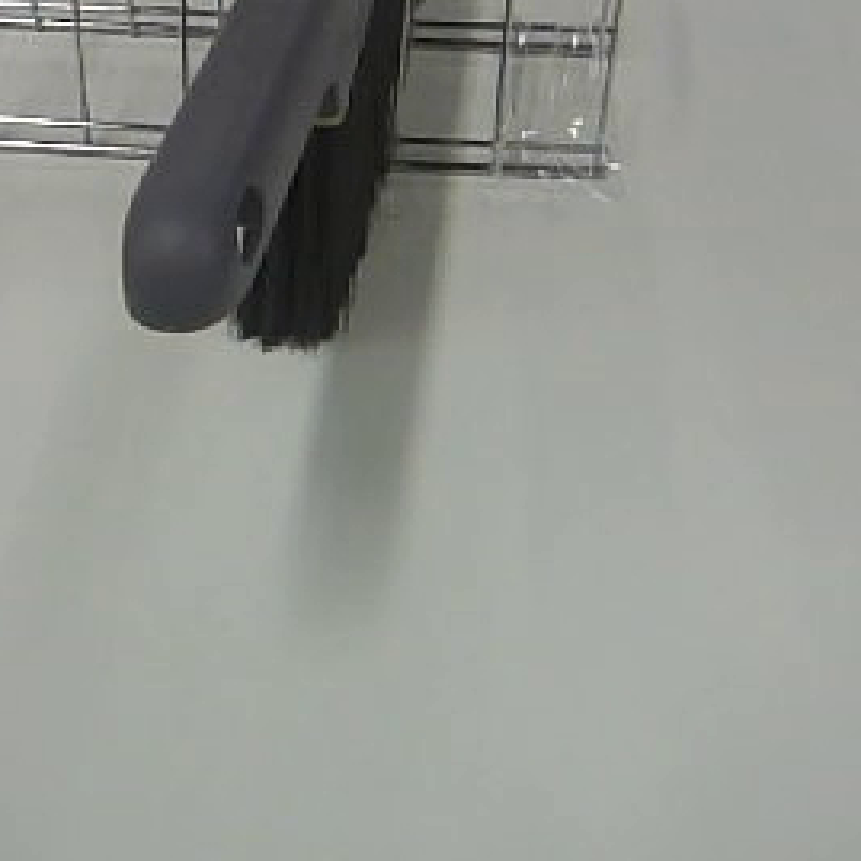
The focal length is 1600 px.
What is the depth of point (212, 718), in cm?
42.1
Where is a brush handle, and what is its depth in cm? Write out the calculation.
Location: (280, 65)
Endpoints: (185, 95), (299, 154)
Span in the image = sqrt((299 - 185)^2 + (154 - 95)^2) = 128 px
Physical span ≈ 3.0 cm
Depth = focal length * physical span / span in the image = 1600 * 3.0 / 128 = 37.5 cm
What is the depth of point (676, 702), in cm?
42.4
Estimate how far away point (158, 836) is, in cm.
39.9
